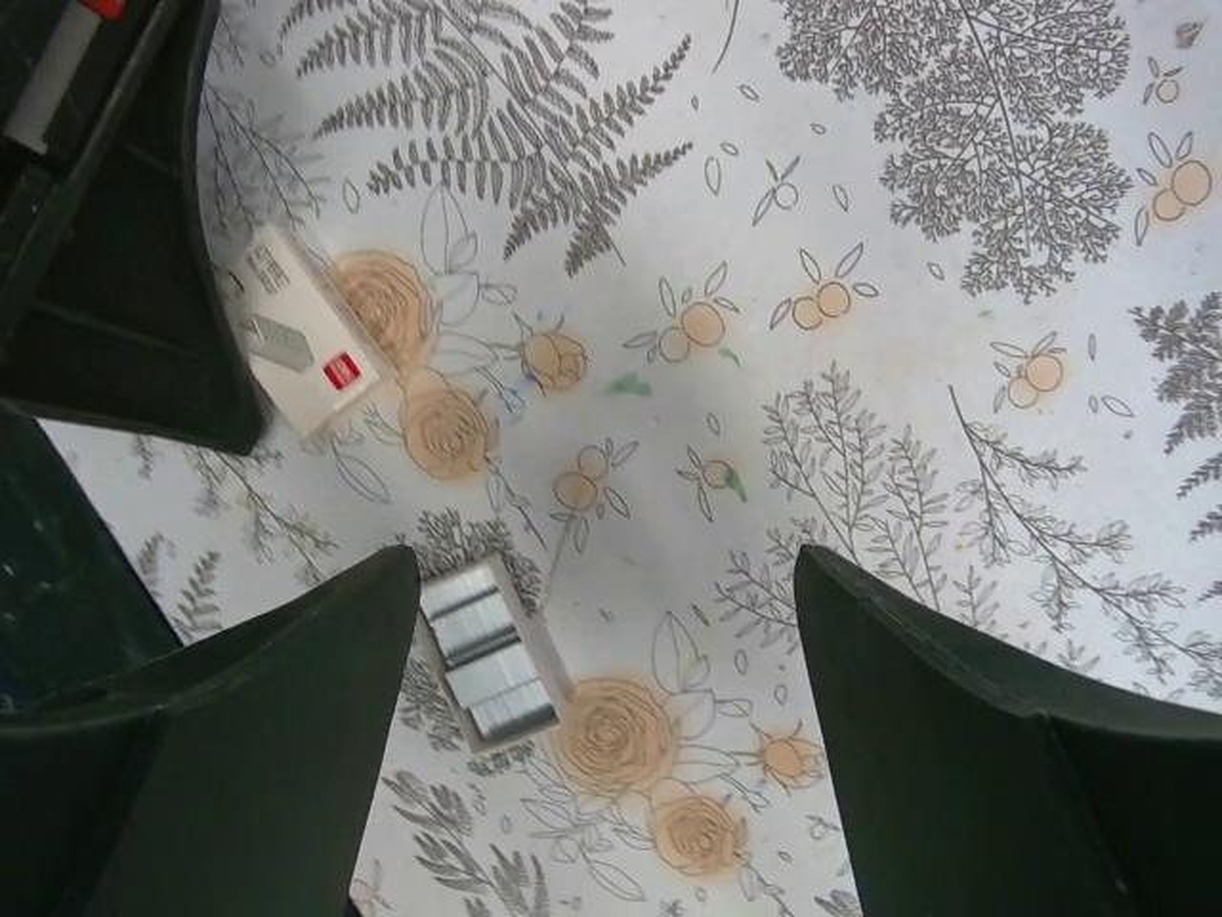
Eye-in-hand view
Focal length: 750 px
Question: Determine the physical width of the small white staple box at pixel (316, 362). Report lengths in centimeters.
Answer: 3.2

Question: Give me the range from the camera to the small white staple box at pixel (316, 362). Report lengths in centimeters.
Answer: 21.1

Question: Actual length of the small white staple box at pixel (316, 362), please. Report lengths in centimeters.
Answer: 5.6

